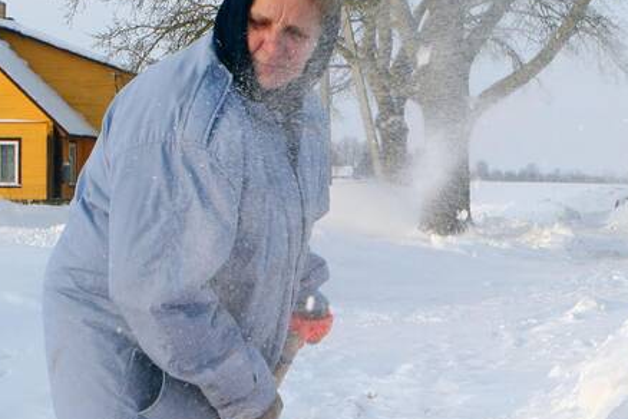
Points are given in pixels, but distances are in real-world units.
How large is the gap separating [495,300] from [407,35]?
368 inches

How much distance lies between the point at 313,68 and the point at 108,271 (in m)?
0.62

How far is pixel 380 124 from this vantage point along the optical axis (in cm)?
2006

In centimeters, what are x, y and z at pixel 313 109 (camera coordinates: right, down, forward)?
(0, -22, 258)

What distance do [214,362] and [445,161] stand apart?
17.2 m

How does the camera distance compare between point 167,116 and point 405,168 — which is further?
point 405,168

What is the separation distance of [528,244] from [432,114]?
3.42 meters

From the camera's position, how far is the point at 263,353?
8.03ft

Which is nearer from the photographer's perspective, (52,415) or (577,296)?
(52,415)

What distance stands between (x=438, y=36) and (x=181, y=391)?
17.2 meters

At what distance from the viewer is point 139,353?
230 cm

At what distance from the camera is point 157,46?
18.6 m

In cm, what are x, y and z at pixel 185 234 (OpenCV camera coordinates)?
(-24, 5, 211)

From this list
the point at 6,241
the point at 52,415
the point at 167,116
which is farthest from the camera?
the point at 6,241

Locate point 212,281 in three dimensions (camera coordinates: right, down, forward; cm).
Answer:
(-20, 15, 229)

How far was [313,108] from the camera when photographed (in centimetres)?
257

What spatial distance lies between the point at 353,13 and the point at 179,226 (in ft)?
53.5

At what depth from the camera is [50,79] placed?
3174 cm

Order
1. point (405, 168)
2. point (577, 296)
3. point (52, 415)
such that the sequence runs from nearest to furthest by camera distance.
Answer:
point (52, 415) < point (577, 296) < point (405, 168)

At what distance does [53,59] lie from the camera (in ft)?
104

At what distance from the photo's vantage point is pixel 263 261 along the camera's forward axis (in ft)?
7.61

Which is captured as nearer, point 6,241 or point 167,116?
point 167,116

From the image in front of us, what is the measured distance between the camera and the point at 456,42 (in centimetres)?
1905
